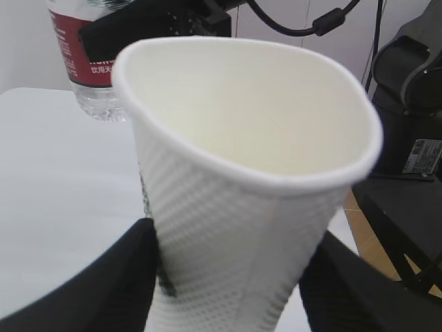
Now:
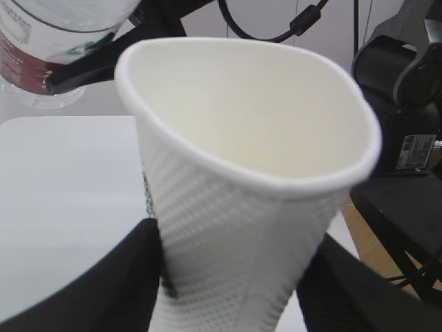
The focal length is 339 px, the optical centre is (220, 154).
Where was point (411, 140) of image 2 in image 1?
[421, 145]
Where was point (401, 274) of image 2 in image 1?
[399, 277]
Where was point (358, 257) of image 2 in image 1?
[358, 256]
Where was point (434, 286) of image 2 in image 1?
[430, 291]
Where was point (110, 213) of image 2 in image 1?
[110, 189]
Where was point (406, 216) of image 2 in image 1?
[409, 219]
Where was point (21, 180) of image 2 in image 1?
[22, 148]
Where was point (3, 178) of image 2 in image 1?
[3, 145]
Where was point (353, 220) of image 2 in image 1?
[355, 220]
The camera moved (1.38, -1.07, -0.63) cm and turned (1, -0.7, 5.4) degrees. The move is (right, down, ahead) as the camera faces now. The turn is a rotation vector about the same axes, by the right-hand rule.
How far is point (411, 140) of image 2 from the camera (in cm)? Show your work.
Match in image 1: (421, 145)
Lens distortion: small
Corrected for the turn = (421, 145) rotated by (-1, 0.7, -5.4) degrees = (425, 132)
Shift in x = 425 − 411 = 14 px
Pixels from centre = 425 − 220 = 205 px
Depth = (focal length × move right − pixels from centre × move ahead) / shift = (339 × 1.38 − 205 × (-0.63)) / 14 = (467.82 − (-129.15)) / 14 = 596.97 / 14 = 42.6 cm
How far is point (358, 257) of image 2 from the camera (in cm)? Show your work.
Match in image 1: (358, 256)
Lens distortion: small
Corrected for the turn = (358, 256) rotated by (-1, 0.7, -5.4) degrees = (373, 249)
Shift in x = 373 − 358 = 15 px
Pixels from centre = 373 − 220 = 153 px
Depth = (focal length × move right − pixels from centre × move ahead) / shift = (339 × 1.38 − 153 × (-0.63)) / 15 = (467.82 − (-96.39)) / 15 = 564.21 / 15 = 37.6 cm
